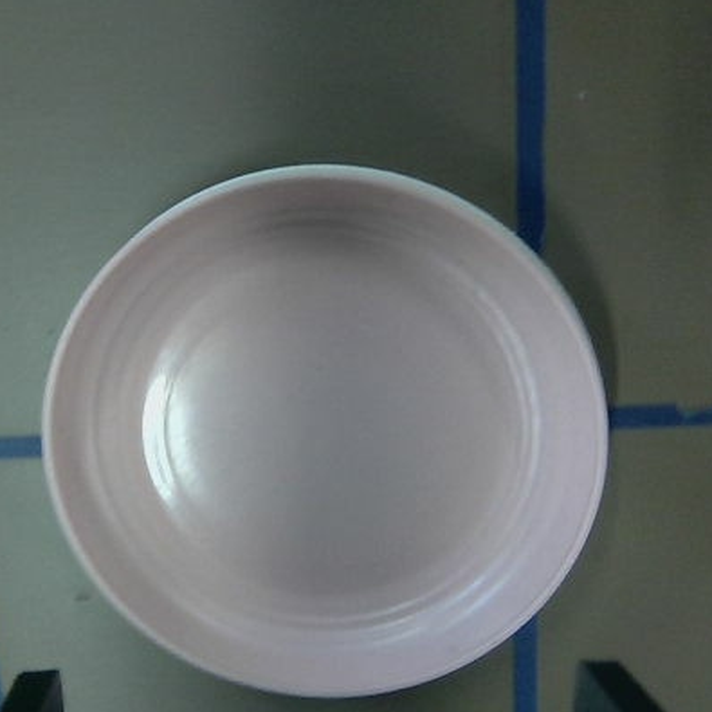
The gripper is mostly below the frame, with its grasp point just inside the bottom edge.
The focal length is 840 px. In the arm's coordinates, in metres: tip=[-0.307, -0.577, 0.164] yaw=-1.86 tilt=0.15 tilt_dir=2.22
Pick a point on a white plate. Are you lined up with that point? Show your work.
White plate: at (325, 419)
Going straight down, the gripper lands at: (320, 429)
Offset right in the image ≈ 0.003 m
Offset up in the image ≈ 0.005 m
Image right, in the arm's axes = (cos(yaw), sin(yaw)) = (cos(-1.86), sin(-1.86)) = (-0.285, -0.958)
Image up, in the arm's axes = (-sin(yaw), cos(yaw)) = (0.958, -0.285)
Move = offset right × image right + offset up × image up = 0.003 × (-0.285, -0.958) + 0.005 × (0.958, -0.285) = (0.004, -0.004) m
New position = tip + move = (-0.307, -0.577) + (0.004, -0.004) = (-0.303, -0.581) m
Length of the move = √(0.004² + (-0.004)²) = 0.006 m
Lined up (within 0.02 m)? 0.006 < 0.02, so yes
